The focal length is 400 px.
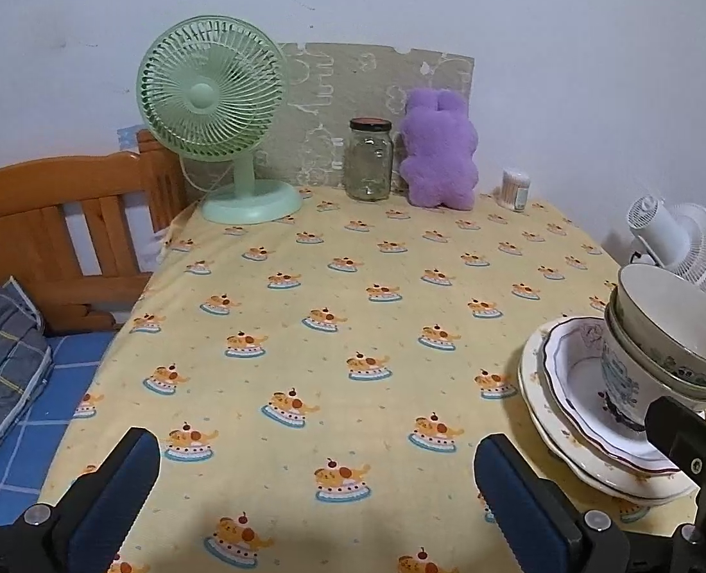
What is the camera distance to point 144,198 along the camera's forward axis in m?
0.703

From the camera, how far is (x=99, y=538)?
5.8 cm

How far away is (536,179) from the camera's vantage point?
774mm

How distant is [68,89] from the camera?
560mm

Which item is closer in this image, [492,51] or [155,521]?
[155,521]

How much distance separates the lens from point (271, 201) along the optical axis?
24.30 inches

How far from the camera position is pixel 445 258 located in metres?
0.519

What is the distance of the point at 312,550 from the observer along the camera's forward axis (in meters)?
0.198

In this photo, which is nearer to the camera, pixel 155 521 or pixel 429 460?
pixel 155 521

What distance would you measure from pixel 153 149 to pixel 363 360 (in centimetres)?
57.4

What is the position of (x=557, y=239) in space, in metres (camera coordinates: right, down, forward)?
(0.351, -0.085, 0.611)

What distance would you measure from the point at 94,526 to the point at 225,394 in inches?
9.92

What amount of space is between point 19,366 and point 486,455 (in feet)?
2.914

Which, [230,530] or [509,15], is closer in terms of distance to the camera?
[230,530]

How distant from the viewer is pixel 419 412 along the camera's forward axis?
299mm

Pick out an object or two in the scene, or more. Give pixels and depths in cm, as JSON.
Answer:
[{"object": "wooden headboard", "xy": [41, 231], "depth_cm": 68.3}]

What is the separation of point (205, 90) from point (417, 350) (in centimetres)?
40.0

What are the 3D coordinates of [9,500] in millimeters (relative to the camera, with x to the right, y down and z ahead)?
(-580, 355, 403)
